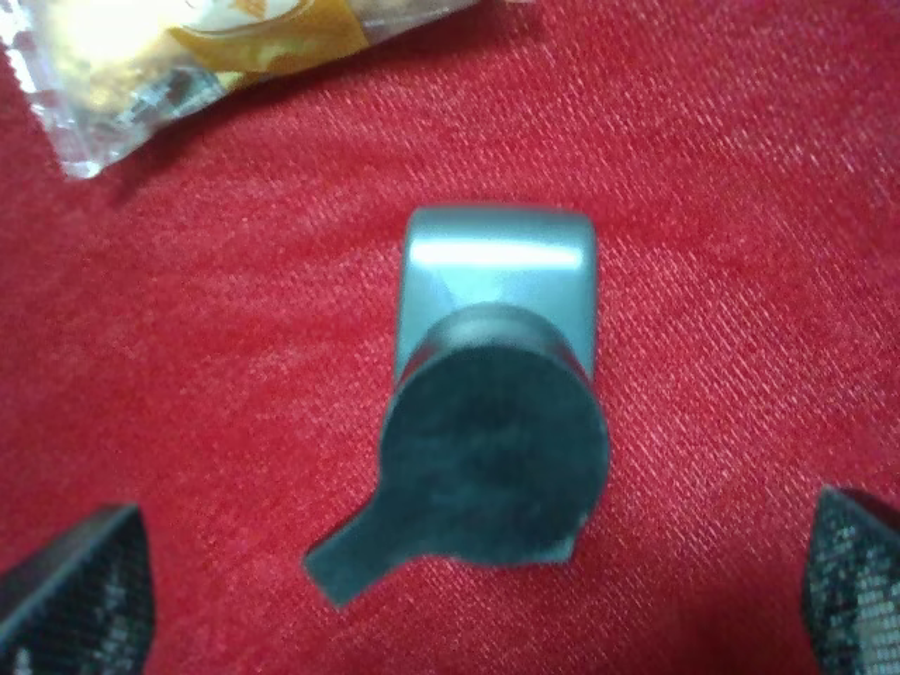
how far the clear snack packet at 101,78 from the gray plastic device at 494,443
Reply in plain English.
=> The distance separating the clear snack packet at 101,78 and the gray plastic device at 494,443 is roughly 6.2 in.
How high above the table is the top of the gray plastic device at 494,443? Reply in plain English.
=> The top of the gray plastic device at 494,443 is 5.3 in above the table.
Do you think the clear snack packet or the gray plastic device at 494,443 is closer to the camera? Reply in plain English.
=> Checking the clear snack packet against the gray plastic device at 494,443, the one with less depth is the gray plastic device.
